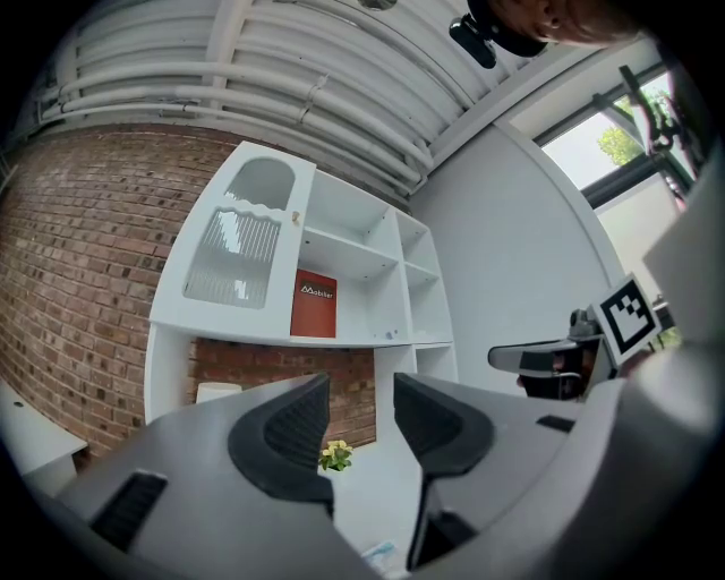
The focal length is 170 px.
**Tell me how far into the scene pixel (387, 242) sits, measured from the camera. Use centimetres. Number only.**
75.6

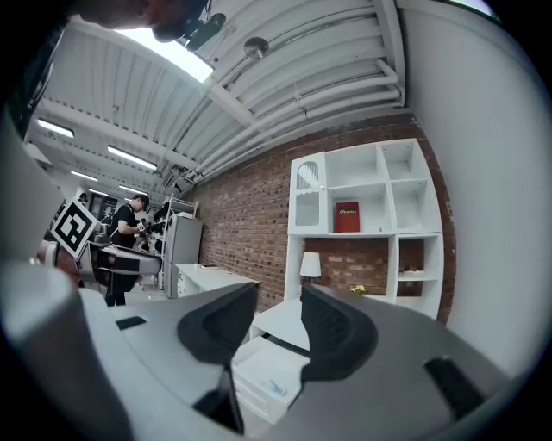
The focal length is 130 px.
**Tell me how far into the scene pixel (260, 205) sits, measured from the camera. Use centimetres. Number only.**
164.8

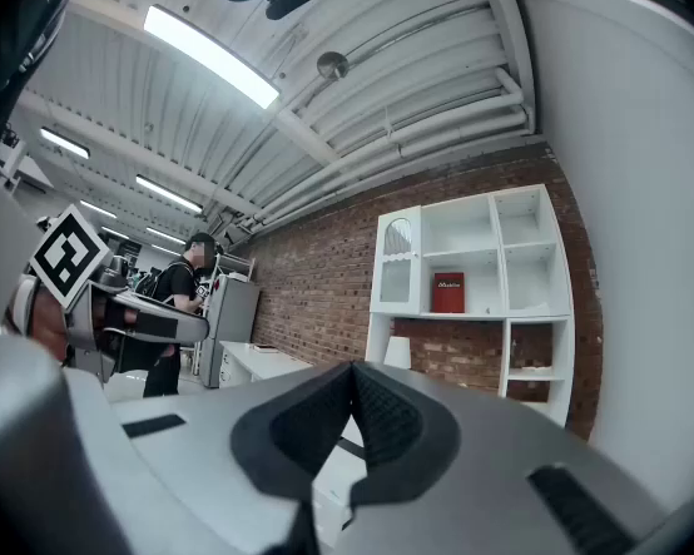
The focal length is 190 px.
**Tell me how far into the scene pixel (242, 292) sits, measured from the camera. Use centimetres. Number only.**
249.5

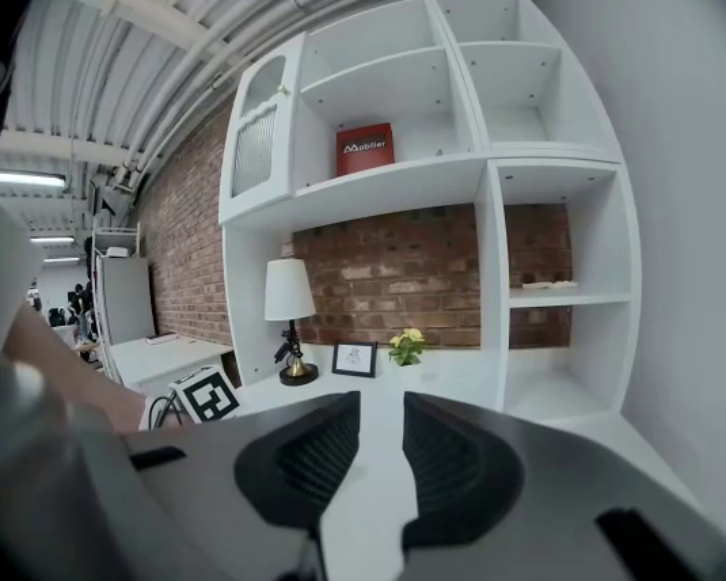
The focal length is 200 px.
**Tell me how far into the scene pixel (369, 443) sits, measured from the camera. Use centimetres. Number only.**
33.8

